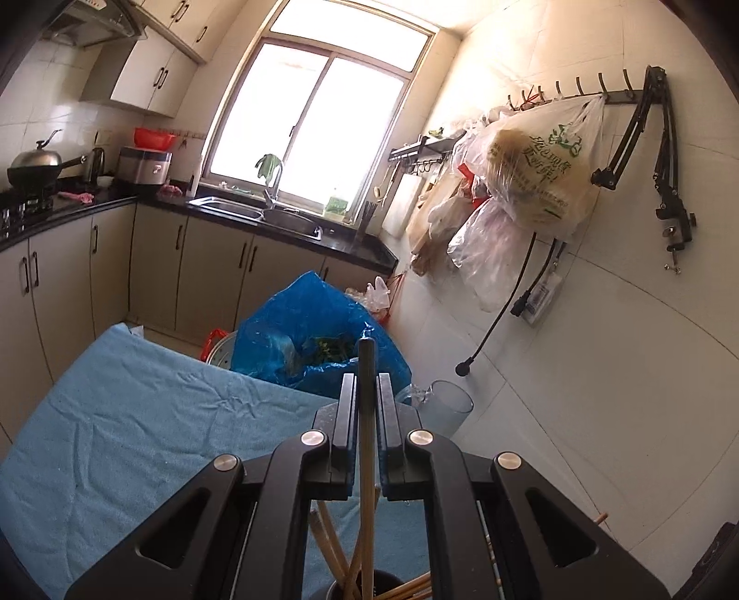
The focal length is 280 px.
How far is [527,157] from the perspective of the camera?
37.1 centimetres

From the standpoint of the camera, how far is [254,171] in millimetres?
1678

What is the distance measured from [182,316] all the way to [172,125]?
1332 millimetres

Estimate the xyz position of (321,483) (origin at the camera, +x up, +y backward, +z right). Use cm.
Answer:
(-4.9, -6.9, -1.3)

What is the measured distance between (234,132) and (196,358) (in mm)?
1502

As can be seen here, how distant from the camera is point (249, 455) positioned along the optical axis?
1.120 ft

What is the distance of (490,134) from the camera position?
1.359 ft

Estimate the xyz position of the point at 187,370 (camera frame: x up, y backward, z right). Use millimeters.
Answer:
(-109, -422, -318)

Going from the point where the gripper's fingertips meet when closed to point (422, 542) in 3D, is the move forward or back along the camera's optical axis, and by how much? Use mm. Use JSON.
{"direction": "forward", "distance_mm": 170}

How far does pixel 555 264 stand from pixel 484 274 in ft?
0.560

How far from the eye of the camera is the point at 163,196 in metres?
1.170

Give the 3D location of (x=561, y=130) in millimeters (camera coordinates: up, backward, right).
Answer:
(313, -336, 341)

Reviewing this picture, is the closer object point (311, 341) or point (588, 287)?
point (588, 287)

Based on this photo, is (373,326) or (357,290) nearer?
(373,326)

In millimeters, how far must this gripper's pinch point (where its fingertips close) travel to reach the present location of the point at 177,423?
364

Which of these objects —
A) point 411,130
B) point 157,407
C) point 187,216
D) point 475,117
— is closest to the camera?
point 157,407

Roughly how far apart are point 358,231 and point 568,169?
4.928 ft

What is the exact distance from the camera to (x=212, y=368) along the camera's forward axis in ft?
1.506

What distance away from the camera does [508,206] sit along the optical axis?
18.58 inches

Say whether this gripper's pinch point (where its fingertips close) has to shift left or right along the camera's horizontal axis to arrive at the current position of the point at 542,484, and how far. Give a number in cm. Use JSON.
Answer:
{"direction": "right", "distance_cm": 4.6}

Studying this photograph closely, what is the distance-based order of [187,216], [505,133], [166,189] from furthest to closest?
[166,189] > [187,216] > [505,133]

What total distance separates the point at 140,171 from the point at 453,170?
142.4 cm

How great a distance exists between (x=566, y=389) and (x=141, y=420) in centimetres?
68.4

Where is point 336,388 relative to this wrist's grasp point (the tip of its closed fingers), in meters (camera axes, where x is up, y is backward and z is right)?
(-0.133, -0.449, -0.065)

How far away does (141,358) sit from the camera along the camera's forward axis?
38.2 cm

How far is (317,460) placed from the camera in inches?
2.98

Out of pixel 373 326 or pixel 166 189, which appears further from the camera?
pixel 166 189
